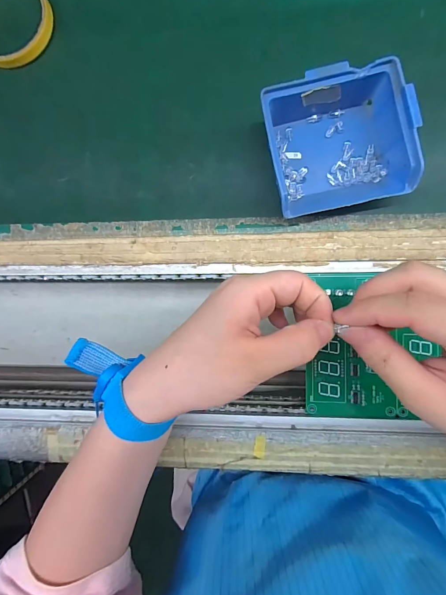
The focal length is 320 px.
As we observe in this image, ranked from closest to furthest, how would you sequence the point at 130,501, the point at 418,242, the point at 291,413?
the point at 130,501
the point at 418,242
the point at 291,413

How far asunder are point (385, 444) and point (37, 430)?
31.1 cm

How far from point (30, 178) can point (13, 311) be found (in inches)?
8.36

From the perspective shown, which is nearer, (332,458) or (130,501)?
(130,501)

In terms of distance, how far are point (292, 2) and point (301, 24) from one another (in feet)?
0.07

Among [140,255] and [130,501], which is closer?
[130,501]

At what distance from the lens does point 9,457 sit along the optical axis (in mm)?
310

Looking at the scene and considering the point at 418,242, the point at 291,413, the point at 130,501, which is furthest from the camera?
the point at 291,413

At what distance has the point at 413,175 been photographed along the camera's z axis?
22.7cm

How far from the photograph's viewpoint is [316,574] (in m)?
0.21

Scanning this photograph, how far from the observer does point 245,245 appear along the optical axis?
0.28m

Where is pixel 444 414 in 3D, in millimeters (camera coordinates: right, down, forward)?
(115, 61, 167)

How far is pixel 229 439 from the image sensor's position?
0.29 meters

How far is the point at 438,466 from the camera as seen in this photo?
0.881 ft

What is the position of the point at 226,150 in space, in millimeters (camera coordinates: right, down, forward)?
(3, -131, 279)

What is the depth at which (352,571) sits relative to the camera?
0.697ft

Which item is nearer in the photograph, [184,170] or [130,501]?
[130,501]

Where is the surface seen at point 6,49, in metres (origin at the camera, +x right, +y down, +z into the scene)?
(-0.200, -0.230, 0.289)

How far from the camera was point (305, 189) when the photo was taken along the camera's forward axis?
0.27 metres

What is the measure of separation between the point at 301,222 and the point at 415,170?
0.09 m

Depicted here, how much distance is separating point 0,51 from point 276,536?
1.587 feet

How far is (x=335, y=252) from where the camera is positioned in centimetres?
27.1

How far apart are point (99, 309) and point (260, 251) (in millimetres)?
244
